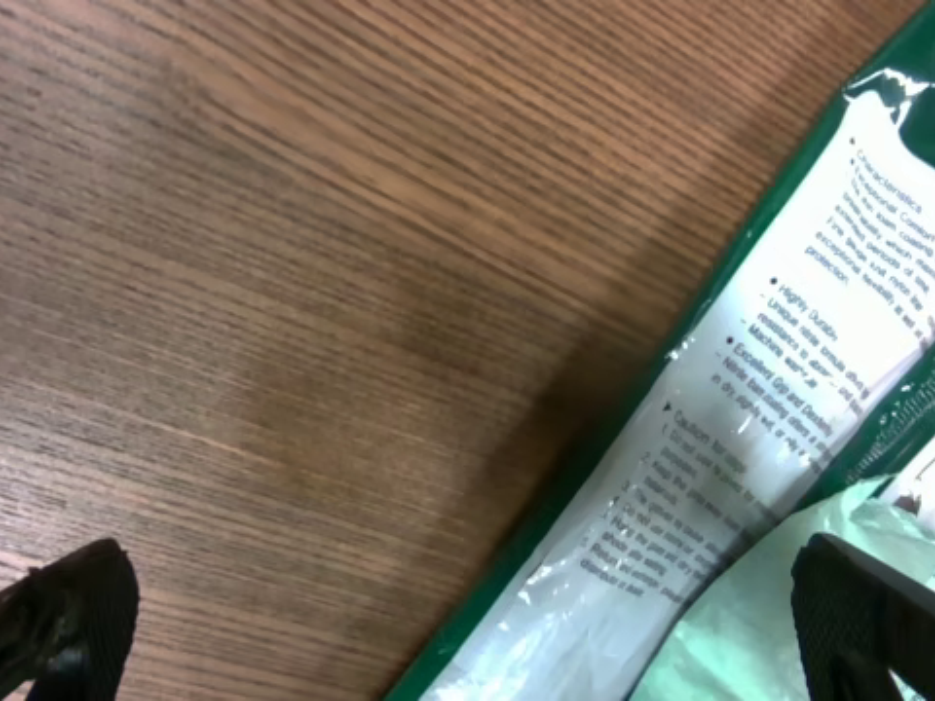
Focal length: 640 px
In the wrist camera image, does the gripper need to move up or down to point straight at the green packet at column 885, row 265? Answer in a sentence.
The gripper should go up.
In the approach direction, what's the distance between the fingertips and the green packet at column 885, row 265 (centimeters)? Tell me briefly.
6.8 centimeters in the pointing direction.
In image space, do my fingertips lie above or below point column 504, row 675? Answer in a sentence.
The fingertips appear above point column 504, row 675 in the photo.
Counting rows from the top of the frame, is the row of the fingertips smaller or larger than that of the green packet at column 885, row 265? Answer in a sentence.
The row number is larger for the fingertips.
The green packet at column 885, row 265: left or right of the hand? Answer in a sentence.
I'm going with right.
